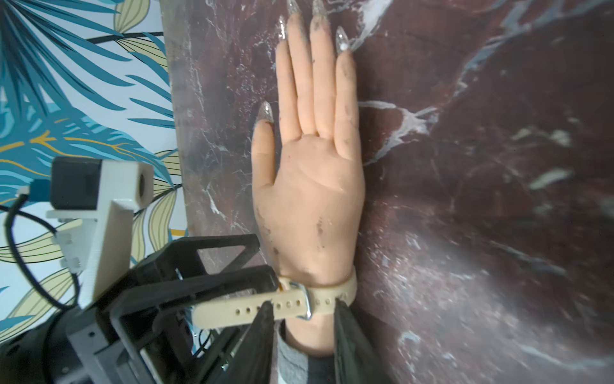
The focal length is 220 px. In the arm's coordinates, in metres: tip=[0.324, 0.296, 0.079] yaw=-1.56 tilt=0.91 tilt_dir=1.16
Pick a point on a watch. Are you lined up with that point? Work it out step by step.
Watch: pixel (327, 294)
Going straight down, the gripper lands at: (383, 264)
Error right in the picture ~ -0.012 m
Error up in the picture ~ -0.010 m
Picture right, in the arm's axes = (cos(yaw), sin(yaw)) = (cos(-1.56), sin(-1.56)) = (0.011, -1.000)
Picture up, in the arm's axes = (-sin(yaw), cos(yaw)) = (1.000, 0.011)
Move = error right * picture right + error up * picture up = -0.012 * (0.011, -1.000) + (-0.010) * (1.000, 0.011) = (-0.010, 0.012) m
Target = tip + move = (0.324, 0.296) + (-0.010, 0.012) = (0.314, 0.308) m
Distance to move = sqrt((-0.010)**2 + 0.012**2) = 0.016 m
Lined up (within 0.02 m)? 0.016 < 0.02, so yes
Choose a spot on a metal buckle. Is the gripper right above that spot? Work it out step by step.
Metal buckle: pixel (308, 304)
Going straight down, the gripper lands at: (383, 264)
Error right in the picture ~ -0.016 m
Error up in the picture ~ -0.013 m
Picture right, in the arm's axes = (cos(yaw), sin(yaw)) = (cos(-1.56), sin(-1.56)) = (0.011, -1.000)
Picture up, in the arm's axes = (-sin(yaw), cos(yaw)) = (1.000, 0.011)
Move = error right * picture right + error up * picture up = -0.016 * (0.011, -1.000) + (-0.013) * (1.000, 0.011) = (-0.013, 0.016) m
Target = tip + move = (0.324, 0.296) + (-0.013, 0.016) = (0.311, 0.312) m
Distance to move = sqrt((-0.013)**2 + 0.016**2) = 0.021 m
Lined up (within 0.02 m)? 0.021 >= 0.02, so no
